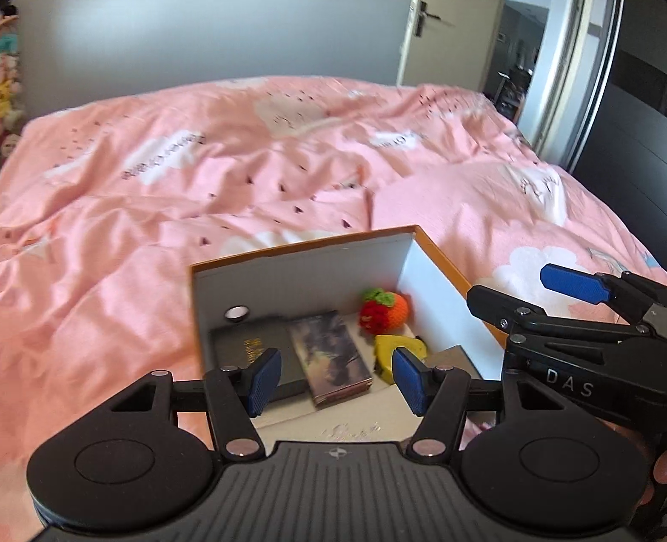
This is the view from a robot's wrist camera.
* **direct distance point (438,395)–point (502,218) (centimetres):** 31.3
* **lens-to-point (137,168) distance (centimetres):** 43.0
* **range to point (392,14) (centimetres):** 107.3
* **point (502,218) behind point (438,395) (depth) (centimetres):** 24.7
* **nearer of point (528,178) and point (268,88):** point (528,178)
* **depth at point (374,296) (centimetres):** 31.0
